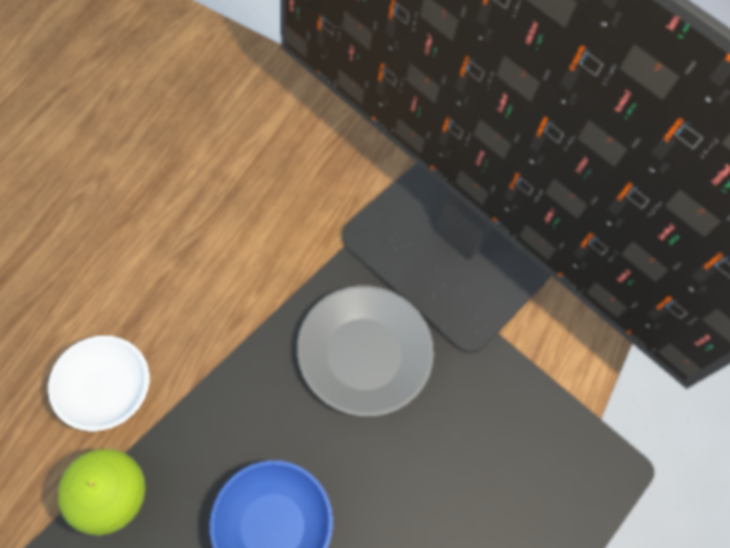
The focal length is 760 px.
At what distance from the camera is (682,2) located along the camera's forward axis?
0.47 metres

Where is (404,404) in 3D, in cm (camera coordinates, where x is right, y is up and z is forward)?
(4.2, -14.0, 81.3)

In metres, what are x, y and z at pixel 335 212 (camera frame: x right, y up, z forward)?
(-0.036, 0.076, 0.929)

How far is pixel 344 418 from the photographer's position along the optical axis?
0.82 m

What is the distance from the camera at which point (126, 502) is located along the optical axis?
2.333 ft

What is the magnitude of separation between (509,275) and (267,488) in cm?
36.9

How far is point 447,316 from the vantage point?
0.87 metres

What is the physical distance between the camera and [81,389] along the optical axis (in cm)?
80.8

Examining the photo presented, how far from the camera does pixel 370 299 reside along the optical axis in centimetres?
86.7

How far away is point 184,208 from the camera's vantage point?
0.91 metres

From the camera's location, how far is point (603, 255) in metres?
0.69

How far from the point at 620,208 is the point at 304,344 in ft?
1.21

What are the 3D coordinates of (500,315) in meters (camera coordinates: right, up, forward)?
(0.157, -0.048, 0.880)

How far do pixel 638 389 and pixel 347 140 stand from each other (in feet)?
3.69

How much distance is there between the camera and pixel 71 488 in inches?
27.70
